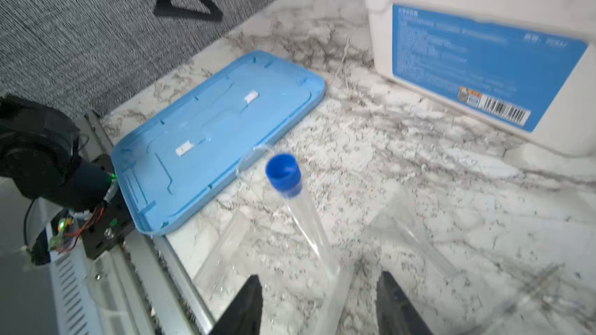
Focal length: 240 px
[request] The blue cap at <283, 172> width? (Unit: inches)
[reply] 0.6 inches
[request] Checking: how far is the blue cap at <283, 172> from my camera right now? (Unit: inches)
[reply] 4.3 inches
